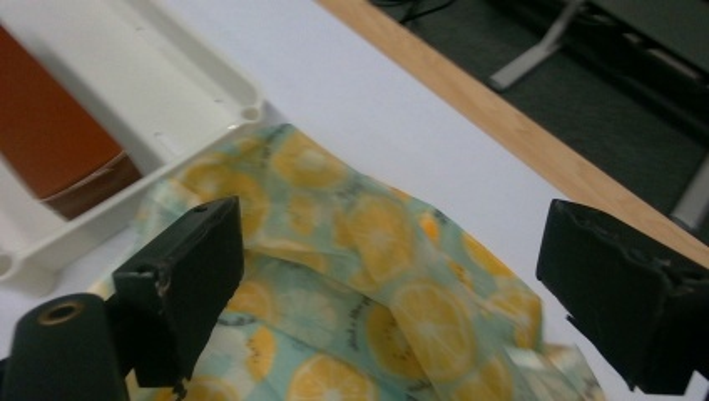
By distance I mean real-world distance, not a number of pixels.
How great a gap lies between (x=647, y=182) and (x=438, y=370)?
1488mm

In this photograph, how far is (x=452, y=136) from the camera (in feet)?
1.100

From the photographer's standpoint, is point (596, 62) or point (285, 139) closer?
point (285, 139)

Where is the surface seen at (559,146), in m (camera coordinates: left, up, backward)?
(-0.218, 0.057, -0.384)

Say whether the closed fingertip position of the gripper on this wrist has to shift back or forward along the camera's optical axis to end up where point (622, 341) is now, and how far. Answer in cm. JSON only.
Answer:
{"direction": "back", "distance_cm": 4.5}

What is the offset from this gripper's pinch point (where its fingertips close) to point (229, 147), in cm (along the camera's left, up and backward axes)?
(7.5, 3.4, -8.0)

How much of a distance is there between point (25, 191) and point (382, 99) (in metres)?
0.281

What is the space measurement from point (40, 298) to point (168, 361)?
0.704 feet

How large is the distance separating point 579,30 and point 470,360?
2.007m

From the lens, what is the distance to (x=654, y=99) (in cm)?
152.6

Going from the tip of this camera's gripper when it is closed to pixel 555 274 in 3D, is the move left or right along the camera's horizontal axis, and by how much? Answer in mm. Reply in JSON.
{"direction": "right", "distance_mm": 39}

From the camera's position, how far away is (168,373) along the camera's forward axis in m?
0.066

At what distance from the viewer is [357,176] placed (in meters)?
0.204

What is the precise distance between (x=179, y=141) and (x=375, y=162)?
15.5cm

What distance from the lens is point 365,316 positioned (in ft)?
0.763

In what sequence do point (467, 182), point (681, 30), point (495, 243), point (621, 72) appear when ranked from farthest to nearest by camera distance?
1. point (621, 72)
2. point (681, 30)
3. point (467, 182)
4. point (495, 243)

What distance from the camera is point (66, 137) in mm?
204

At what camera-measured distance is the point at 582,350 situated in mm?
256

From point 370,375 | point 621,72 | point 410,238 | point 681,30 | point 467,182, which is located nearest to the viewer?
point 410,238

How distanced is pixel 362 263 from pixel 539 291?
0.486 feet

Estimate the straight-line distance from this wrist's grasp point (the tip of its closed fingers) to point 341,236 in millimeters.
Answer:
118

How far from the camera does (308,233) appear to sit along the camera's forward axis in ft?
0.749

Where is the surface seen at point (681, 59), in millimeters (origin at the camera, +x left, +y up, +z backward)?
(-1197, 515, -1321)

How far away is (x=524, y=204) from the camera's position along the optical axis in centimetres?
31.1

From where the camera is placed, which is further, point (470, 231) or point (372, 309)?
point (470, 231)

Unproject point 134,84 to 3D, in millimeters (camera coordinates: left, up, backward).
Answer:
(182, 96, -300)

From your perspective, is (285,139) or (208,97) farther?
(208,97)
